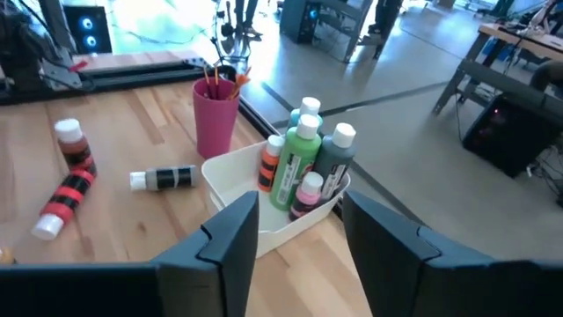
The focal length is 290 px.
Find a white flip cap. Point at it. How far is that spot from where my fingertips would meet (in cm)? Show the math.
Where the fingertips would meet: at (307, 204), depth ~ 10.9 cm
White flip cap: at (49, 224), depth ~ 34.7 cm
Ahead = object depth - fingertip depth = 34.7 - 10.9 = 23.8 cm
Right of the fingertips ~ -29.3 cm
Down from the fingertips ~ 6.6 cm
Distance = sqrt(ahead**2 + right**2 + down**2) = sqrt(23.8**2 + (-29.3)**2 + 6.6**2) = 38.3 cm
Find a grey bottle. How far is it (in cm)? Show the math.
Pixel: (337, 152)
Opposite edges: (317, 155), (347, 169)
Apparent span = sqrt((347 - 317)**2 + (169 - 155)**2) = 33 px
Actual span ~ 4.5 cm
Depth = focal length * actual span / apparent span = 290 * 4.5 / 33 = 39.5 cm
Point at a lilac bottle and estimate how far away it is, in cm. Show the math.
Pixel: (308, 194)
Opposite edges: (295, 192), (317, 203)
Apparent span = sqrt((317 - 295)**2 + (203 - 192)**2) = 25 px
Actual span ~ 3.3 cm
Depth = focal length * actual span / apparent span = 290 * 3.3 / 25 = 38.3 cm
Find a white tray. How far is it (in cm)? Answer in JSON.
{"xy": [230, 171], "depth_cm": 44.9}
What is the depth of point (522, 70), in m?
3.190
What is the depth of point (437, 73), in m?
3.585
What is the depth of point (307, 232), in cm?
44.7
